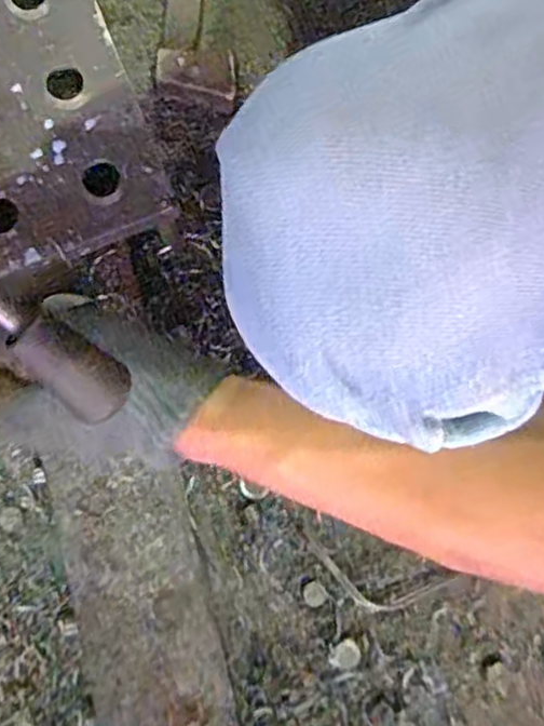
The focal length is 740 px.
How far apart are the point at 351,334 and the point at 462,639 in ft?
1.709

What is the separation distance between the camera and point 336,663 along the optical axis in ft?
2.004

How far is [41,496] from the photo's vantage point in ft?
1.871

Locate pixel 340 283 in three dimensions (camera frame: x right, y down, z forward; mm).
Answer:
(16, -20, 179)

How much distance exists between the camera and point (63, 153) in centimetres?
49.6

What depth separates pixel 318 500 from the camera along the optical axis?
334mm

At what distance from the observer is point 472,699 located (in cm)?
63.7

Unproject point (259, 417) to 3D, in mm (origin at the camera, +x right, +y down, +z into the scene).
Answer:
(-6, 21, 331)

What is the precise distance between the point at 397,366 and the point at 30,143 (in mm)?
396

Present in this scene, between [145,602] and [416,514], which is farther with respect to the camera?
[145,602]

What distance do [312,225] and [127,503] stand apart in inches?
16.40

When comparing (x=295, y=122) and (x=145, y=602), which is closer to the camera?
(x=295, y=122)

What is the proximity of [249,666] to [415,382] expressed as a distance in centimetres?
47.7

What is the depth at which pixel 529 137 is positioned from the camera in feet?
0.570

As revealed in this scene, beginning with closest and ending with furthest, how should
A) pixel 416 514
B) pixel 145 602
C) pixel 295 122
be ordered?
pixel 295 122 → pixel 416 514 → pixel 145 602

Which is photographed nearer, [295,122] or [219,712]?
[295,122]

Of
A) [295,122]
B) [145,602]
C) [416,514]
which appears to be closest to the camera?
[295,122]

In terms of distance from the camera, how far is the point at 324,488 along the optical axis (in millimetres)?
329

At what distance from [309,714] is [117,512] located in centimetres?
21.2

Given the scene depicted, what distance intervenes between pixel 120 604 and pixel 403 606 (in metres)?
0.219

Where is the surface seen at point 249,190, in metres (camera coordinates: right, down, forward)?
(-0.006, -0.045, 0.189)

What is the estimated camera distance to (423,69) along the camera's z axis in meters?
0.184

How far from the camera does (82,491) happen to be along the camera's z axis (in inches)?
21.91
